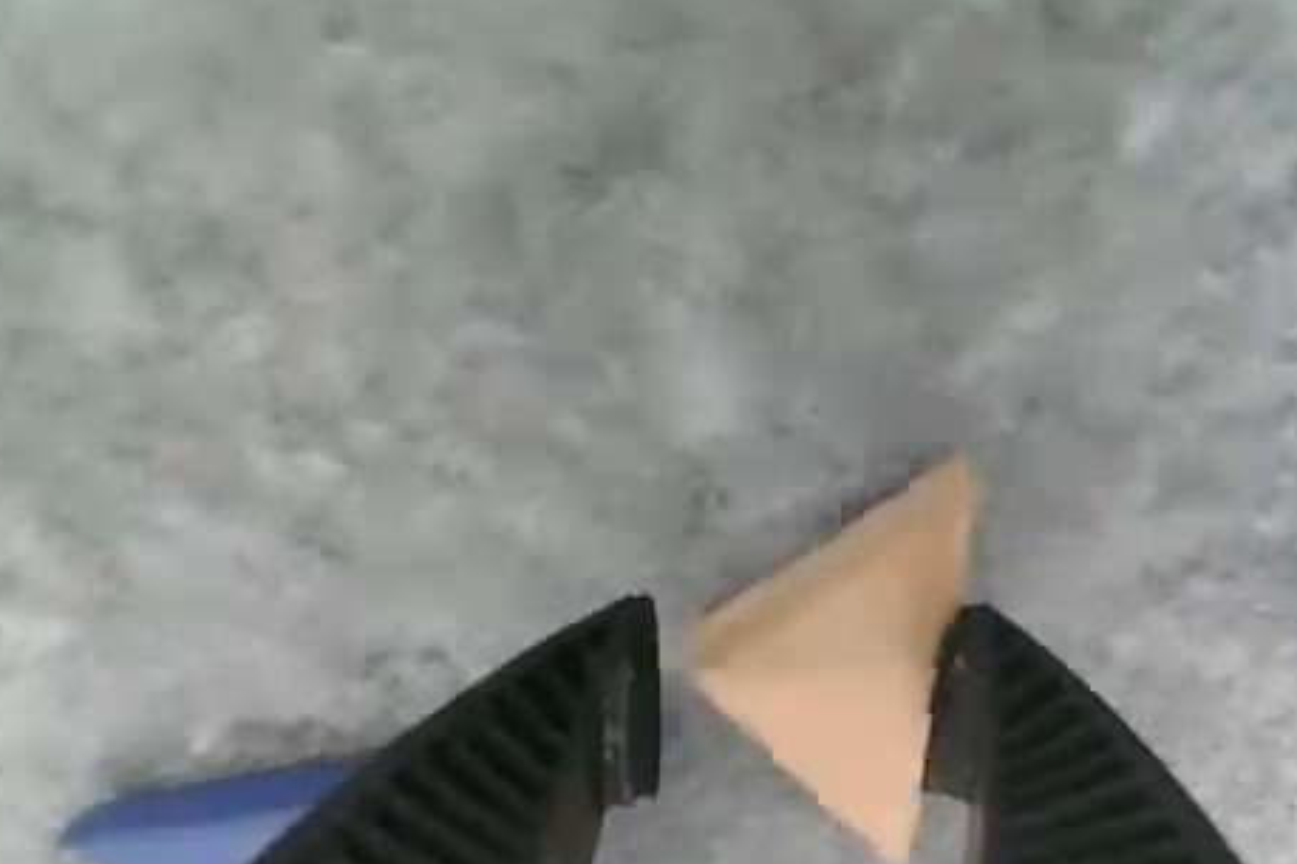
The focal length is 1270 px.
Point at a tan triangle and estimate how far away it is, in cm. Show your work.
Location: (819, 661)
Edge pixels: (706, 616), (934, 663)
Size in pixels = √((934 − 706)² + (663 − 616)²) = 233 px
Actual size ≈ 2.3 cm
Depth = focal length × actual size / size in pixels = 1270 × 2.3 / 233 = 12.5 cm
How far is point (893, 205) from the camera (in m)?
0.115
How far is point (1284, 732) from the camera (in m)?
0.138
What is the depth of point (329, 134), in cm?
11.4
